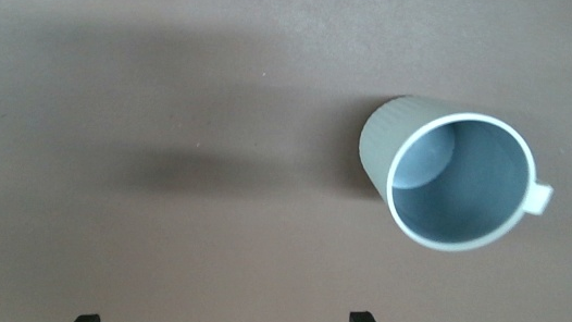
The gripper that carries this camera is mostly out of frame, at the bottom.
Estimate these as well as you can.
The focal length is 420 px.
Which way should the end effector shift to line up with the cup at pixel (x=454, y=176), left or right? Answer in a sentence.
Horizontally, the cup at pixel (x=454, y=176) is offset from the gripper to the right.
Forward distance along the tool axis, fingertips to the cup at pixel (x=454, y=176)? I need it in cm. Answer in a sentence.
In the gripper's forward direction, the gap from the tips to the cup at pixel (x=454, y=176) measures 14.9 cm.
